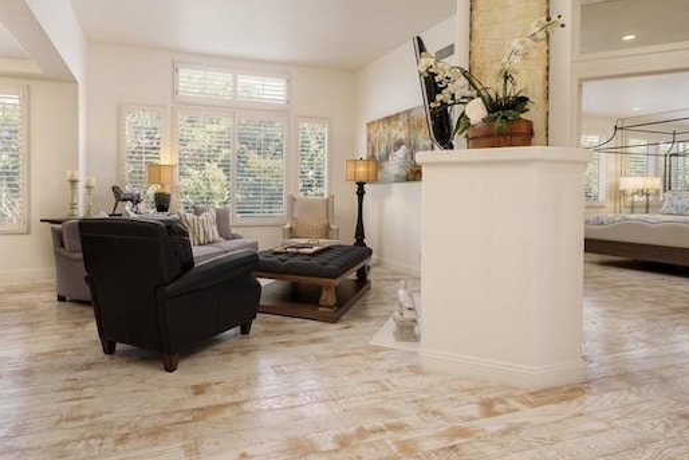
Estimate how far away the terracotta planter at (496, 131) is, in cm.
234.0
